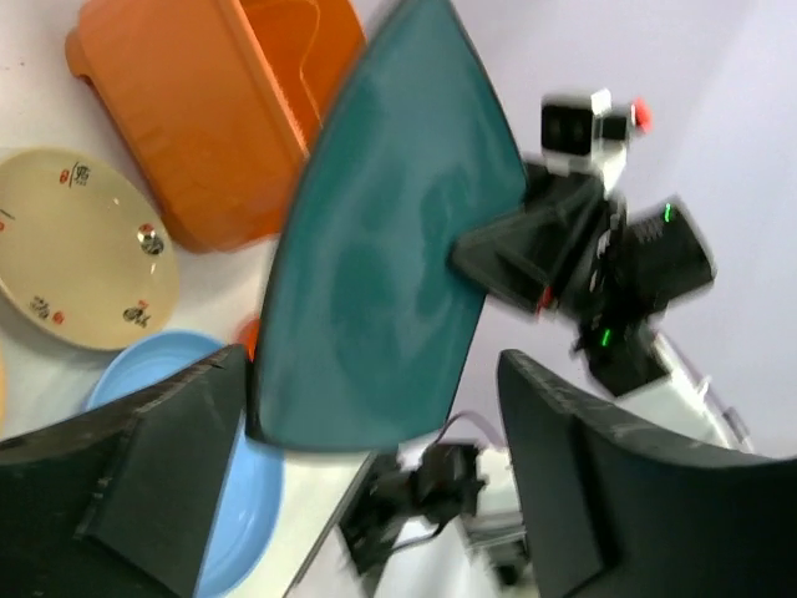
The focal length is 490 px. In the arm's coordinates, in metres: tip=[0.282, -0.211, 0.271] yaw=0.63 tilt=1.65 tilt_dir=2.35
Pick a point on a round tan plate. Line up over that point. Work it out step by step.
Round tan plate: at (87, 252)
Going straight down, the gripper lands at: (268, 395)
Error right in the image ≈ -0.017 m
Error up in the image ≈ 0.193 m
Image right, in the arm's axes = (cos(yaw), sin(yaw)) = (cos(0.63), sin(0.63)) = (0.808, 0.589)
Image up, in the arm's axes = (-sin(yaw), cos(yaw)) = (-0.589, 0.808)
Move = error right × image right + error up × image up = -0.017 × (0.808, 0.589) + 0.193 × (-0.589, 0.808) = (-0.127, 0.146) m
Target = tip + move = (0.282, -0.211) + (-0.127, 0.146) = (0.155, -0.065) m
Distance to move = √((-0.127)² + 0.146²) = 0.194 m
Already lined up (within 0.02 m)? 0.194 ≥ 0.02, so no
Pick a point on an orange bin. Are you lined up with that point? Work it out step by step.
Orange bin: at (217, 90)
Going straight down, the gripper lands at: (268, 395)
Error right in the image ≈ -0.052 m
Error up in the image ≈ 0.273 m
Image right, in the arm's axes = (cos(yaw), sin(yaw)) = (cos(0.63), sin(0.63)) = (0.808, 0.589)
Image up, in the arm's axes = (-sin(yaw), cos(yaw)) = (-0.589, 0.808)
Move = error right × image right + error up × image up = -0.052 × (0.808, 0.589) + 0.273 × (-0.589, 0.808) = (-0.203, 0.190) m
Target = tip + move = (0.282, -0.211) + (-0.203, 0.190) = (0.079, -0.021) m
Distance to move = √((-0.203)² + 0.190²) = 0.278 m
Lined up (within 0.02 m)? 0.278 ≥ 0.02, so no
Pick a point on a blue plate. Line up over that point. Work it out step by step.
Blue plate: at (247, 511)
Going straight down, the gripper lands at: (268, 395)
Error right in the image ≈ 0.208 m (measured in the arm's xy plane; from this camera angle, the point appears left of the landing spot)
Error up in the image ≈ 0.095 m (measured in the arm's xy plane; from this camera angle, the point appears below the landing spot)
Image right, in the arm's axes = (cos(yaw), sin(yaw)) = (cos(0.63), sin(0.63)) = (0.808, 0.589)
Image up, in the arm's axes = (-sin(yaw), cos(yaw)) = (-0.589, 0.808)
Move = error right × image right + error up × image up = 0.208 × (0.808, 0.589) + 0.095 × (-0.589, 0.808) = (0.112, 0.199) m
Target = tip + move = (0.282, -0.211) + (0.112, 0.199) = (0.394, -0.012) m
Distance to move = √(0.112² + 0.199²) = 0.228 m
Already lined up (within 0.02 m)? 0.228 ≥ 0.02, so no
